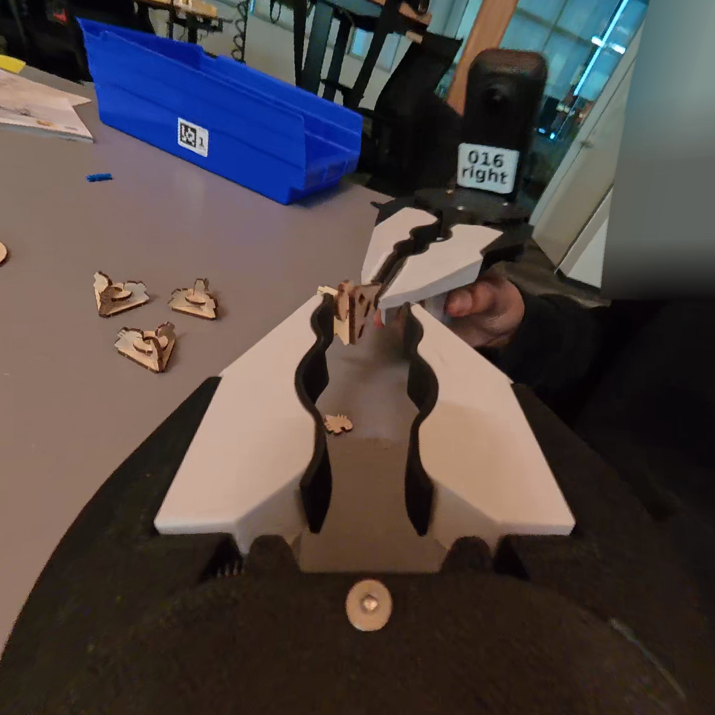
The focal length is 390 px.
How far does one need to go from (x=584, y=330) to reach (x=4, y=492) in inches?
14.53

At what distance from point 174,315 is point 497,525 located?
25.4cm

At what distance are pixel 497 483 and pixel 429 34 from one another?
2.277 metres

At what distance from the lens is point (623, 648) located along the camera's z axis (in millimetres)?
47

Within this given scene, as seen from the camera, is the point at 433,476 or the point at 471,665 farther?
the point at 433,476

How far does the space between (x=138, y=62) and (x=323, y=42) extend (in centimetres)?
132.2

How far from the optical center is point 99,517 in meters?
0.068

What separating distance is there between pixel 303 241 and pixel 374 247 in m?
0.245

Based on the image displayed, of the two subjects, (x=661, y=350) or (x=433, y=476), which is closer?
(x=433, y=476)

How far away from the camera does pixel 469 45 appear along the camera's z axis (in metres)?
2.273

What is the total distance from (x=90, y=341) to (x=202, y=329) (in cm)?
6.0

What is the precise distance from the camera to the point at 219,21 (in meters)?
3.859

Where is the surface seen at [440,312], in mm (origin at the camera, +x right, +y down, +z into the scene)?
(49, -27, 222)

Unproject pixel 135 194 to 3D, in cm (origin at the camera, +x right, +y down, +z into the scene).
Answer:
(-21.1, -15.7, 37.6)

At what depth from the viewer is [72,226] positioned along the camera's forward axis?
0.307 metres

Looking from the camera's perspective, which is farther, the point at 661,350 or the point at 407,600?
the point at 661,350

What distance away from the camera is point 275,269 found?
35.2 centimetres

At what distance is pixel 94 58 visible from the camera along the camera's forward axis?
44.5cm

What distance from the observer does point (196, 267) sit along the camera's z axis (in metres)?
0.315

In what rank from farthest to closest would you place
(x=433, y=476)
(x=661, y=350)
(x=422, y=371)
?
(x=661, y=350) → (x=422, y=371) → (x=433, y=476)

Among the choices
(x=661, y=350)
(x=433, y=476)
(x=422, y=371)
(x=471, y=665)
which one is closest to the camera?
(x=471, y=665)

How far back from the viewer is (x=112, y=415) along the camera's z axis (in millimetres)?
198

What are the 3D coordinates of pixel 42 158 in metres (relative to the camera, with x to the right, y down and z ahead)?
(-0.296, -0.189, 0.374)
